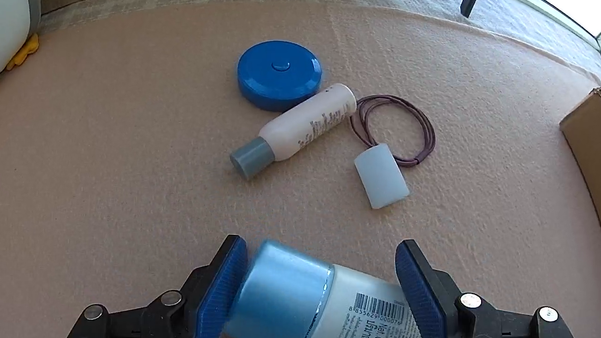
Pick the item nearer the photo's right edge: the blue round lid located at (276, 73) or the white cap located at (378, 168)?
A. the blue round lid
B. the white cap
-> B.
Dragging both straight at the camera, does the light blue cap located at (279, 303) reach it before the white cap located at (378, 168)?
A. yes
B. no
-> A.
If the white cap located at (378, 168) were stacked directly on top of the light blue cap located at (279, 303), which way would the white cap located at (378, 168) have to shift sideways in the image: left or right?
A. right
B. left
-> B.
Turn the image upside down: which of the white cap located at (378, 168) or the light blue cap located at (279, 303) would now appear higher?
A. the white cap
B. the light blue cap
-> B.
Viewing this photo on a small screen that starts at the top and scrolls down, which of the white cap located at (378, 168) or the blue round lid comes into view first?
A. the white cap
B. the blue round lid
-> B.
